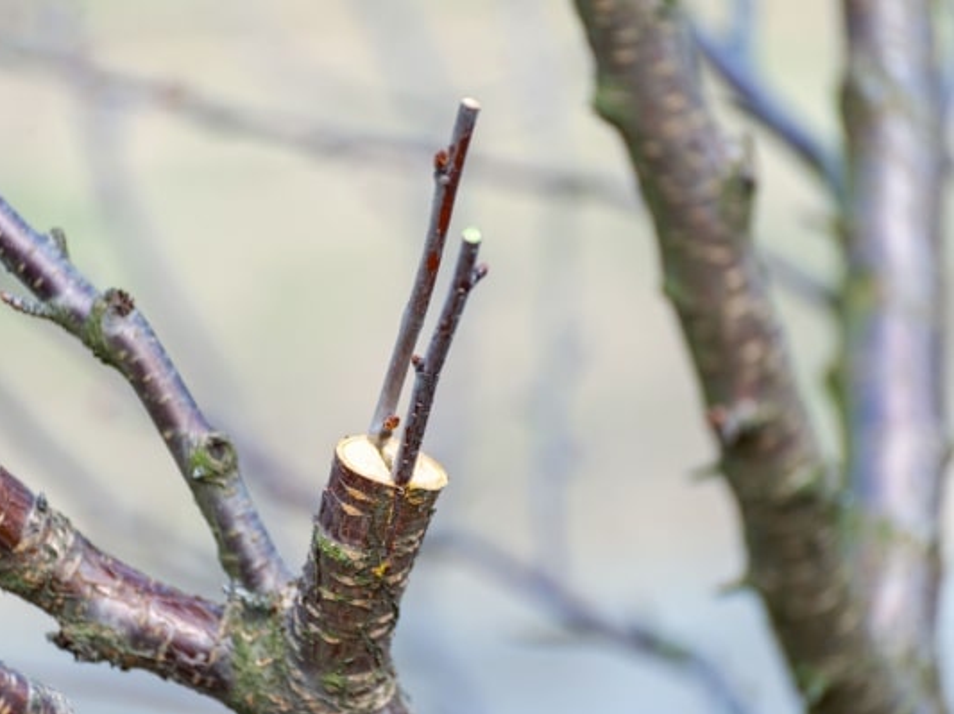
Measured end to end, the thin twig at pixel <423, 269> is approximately 10.4 centimeters.
